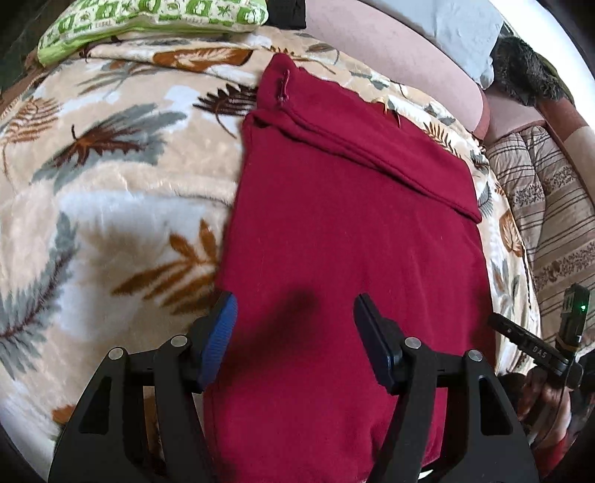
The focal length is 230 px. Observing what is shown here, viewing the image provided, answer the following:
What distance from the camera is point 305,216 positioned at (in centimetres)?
17.5

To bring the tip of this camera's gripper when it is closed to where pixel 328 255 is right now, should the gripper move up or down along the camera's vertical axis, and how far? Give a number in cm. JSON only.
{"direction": "up", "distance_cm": 2.6}

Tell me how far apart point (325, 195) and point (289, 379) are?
14.6 cm

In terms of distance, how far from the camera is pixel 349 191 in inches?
8.22

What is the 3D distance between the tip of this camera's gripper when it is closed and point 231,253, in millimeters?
49

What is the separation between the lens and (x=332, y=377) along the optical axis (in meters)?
0.130

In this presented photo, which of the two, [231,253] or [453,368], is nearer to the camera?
[453,368]

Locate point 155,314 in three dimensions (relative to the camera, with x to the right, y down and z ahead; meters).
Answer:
(-0.085, 0.043, 0.117)

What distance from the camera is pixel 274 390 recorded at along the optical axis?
0.378 feet

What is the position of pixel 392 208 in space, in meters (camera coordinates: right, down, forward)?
(0.103, -0.037, 0.224)

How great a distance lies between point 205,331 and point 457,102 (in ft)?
2.537

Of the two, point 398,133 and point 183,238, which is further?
point 398,133

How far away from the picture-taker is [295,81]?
216 mm

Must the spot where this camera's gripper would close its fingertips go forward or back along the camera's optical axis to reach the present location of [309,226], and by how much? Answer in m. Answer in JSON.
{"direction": "forward", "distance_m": 0.041}

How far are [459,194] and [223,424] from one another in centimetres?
39.5

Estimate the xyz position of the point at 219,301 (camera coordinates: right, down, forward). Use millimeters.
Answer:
(-35, 27, 102)

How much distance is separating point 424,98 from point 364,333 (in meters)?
0.617

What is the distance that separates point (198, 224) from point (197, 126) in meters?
0.114

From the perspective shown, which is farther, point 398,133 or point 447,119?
point 447,119

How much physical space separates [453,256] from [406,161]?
0.136 metres

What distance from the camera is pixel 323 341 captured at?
0.455ft

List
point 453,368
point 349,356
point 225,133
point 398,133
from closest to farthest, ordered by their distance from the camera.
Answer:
point 453,368 → point 349,356 → point 225,133 → point 398,133

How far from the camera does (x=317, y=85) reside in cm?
23.1

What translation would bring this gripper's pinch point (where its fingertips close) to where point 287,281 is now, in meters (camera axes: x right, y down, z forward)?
(-0.004, -0.010, 0.016)

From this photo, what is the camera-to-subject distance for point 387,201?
22.6cm

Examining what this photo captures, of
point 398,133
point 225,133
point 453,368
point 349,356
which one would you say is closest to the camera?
point 453,368

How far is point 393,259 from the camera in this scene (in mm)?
191
